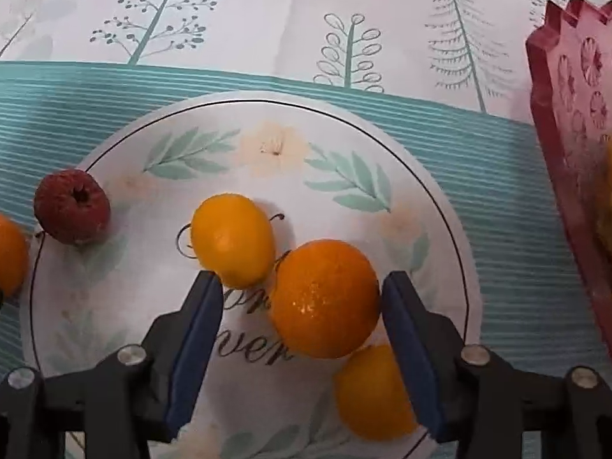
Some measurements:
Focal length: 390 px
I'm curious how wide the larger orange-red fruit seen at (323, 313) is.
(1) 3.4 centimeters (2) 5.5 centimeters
(1)

